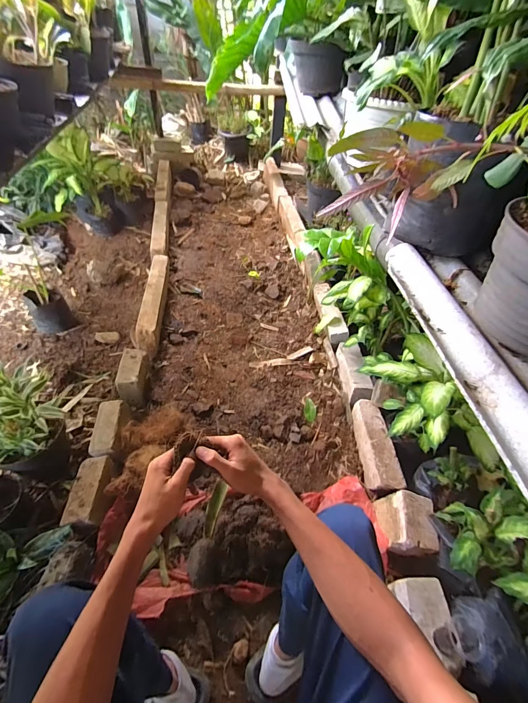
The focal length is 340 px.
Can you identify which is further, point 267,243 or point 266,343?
point 267,243

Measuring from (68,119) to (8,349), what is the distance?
0.885 meters

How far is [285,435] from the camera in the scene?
1162 mm

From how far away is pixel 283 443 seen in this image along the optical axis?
115.2cm

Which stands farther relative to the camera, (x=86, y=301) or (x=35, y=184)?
(x=35, y=184)

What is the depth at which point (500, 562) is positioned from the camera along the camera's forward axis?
73.0cm

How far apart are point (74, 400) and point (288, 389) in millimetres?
788

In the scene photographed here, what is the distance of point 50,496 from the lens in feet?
3.224

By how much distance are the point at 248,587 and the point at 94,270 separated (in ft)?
4.958

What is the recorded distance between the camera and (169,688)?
60.5 cm

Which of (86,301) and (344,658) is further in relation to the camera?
(86,301)

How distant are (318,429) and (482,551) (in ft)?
1.846

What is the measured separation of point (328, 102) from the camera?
57.48 inches

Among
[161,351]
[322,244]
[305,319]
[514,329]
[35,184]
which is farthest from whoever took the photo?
[35,184]

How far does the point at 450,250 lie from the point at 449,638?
2.486 ft

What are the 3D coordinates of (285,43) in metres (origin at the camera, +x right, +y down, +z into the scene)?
(0.109, -1.561, 1.701)

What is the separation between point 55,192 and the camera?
1812mm

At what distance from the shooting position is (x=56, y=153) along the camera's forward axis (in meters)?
1.687

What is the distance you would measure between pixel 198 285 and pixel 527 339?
59.09 inches

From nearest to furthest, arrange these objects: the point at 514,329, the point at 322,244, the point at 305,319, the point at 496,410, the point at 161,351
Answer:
the point at 496,410
the point at 514,329
the point at 322,244
the point at 161,351
the point at 305,319

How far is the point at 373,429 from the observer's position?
104.6 cm

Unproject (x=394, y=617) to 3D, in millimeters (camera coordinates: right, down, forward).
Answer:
(150, 307, 387)

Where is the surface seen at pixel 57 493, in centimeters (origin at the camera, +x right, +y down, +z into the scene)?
(-60.9, 42.0, 99.0)
